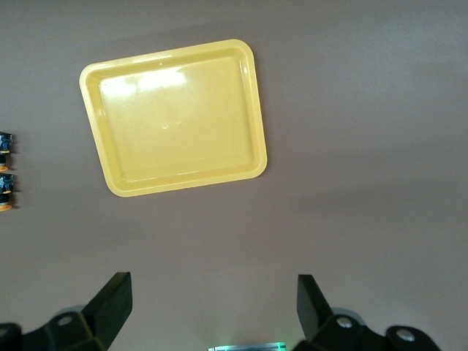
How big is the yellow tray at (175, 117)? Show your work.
Real size: about 33.2 cm
Opposite edges: (93, 133), (260, 105)
Size in the image = sqrt((260 - 93)^2 + (133 - 105)^2) = 169 px
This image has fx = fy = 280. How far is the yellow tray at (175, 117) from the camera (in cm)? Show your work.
Distance from the camera = focal length * real size / size in the image = 280 * 33.2 / 169 = 55.0 cm
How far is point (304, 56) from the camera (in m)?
0.54
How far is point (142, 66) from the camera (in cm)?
54.3
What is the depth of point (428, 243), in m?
0.63
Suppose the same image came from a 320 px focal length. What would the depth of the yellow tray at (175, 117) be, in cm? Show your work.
Distance from the camera = focal length * real size / size in the image = 320 * 33.2 / 169 = 62.9 cm
